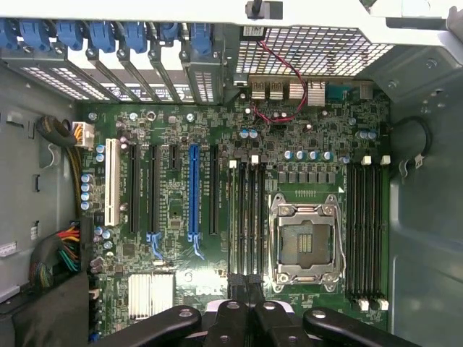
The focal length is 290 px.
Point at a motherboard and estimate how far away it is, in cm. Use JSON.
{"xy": [205, 193], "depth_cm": 29.8}
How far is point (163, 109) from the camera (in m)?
0.30
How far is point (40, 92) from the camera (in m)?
0.24
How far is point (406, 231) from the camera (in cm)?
28.2
